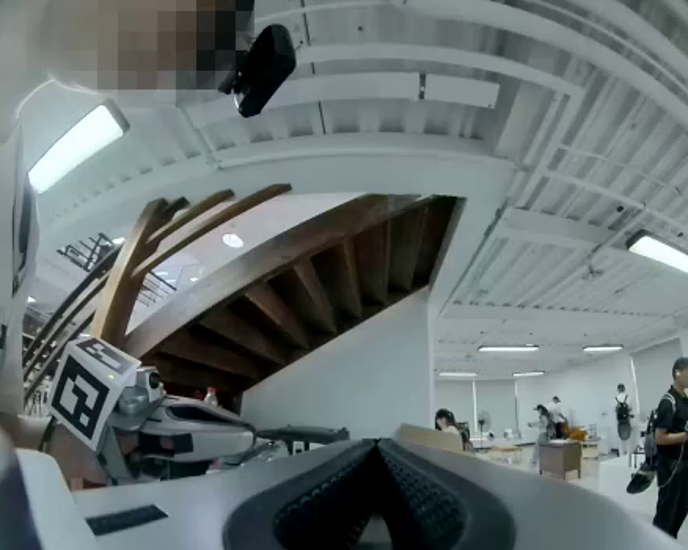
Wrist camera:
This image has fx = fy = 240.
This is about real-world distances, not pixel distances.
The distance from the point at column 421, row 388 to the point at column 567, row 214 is one hundred ninety-three centimetres.
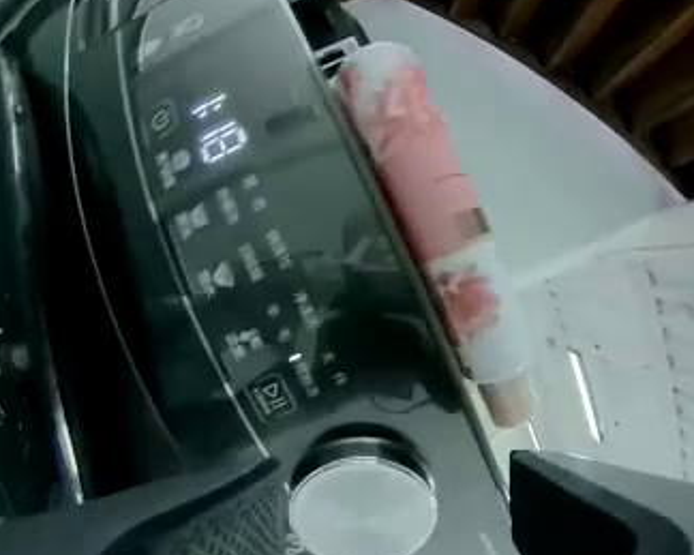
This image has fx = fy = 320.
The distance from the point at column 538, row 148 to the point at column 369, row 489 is one hundred seventy-five centimetres.
